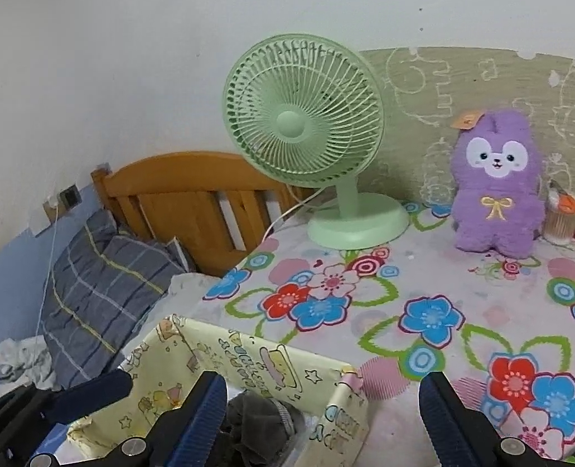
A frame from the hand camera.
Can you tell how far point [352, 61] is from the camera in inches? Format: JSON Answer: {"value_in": 14.0}
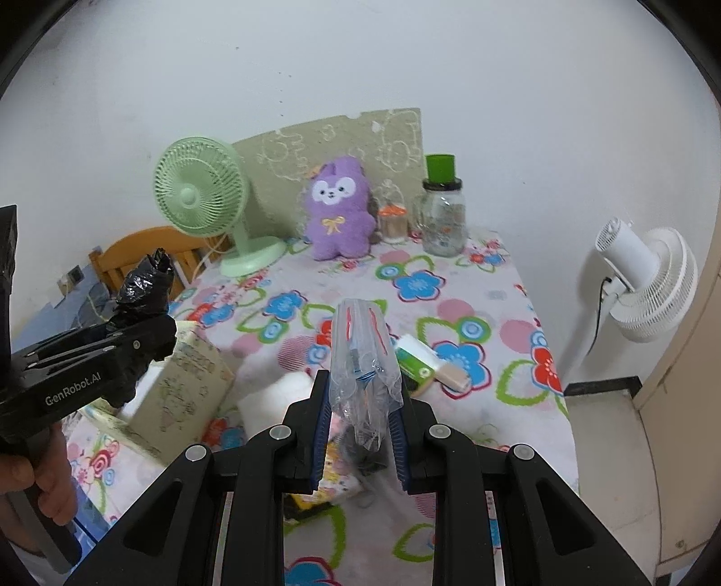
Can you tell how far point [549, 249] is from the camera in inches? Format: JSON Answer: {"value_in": 22.3}
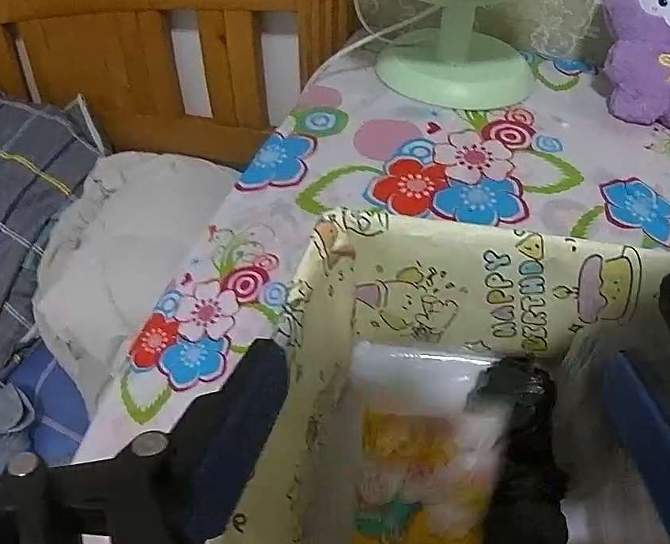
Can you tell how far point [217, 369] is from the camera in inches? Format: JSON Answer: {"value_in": 10.6}
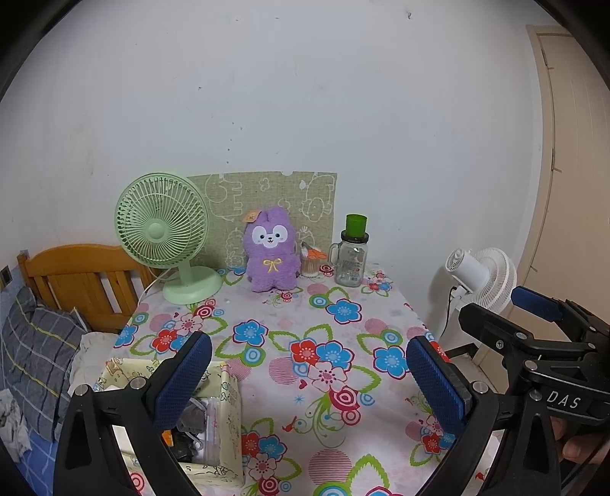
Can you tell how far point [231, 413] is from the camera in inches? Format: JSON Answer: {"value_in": 8.9}
